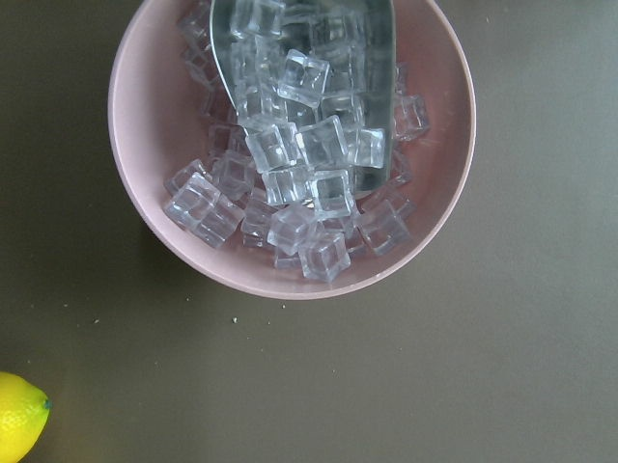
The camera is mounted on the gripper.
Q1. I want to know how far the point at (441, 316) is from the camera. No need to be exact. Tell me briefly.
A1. It's 35 cm away.

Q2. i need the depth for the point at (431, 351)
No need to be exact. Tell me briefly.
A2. 35 cm from the camera.

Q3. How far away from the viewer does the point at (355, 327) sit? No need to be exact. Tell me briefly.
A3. Close to 34 cm.

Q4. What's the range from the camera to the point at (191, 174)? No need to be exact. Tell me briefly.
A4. Roughly 28 cm from the viewpoint.

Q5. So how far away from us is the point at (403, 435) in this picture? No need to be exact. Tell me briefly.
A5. Looks like 35 cm.

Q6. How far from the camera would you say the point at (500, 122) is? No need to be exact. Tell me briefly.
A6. 36 cm.

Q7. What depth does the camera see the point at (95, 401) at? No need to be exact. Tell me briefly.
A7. 32 cm.

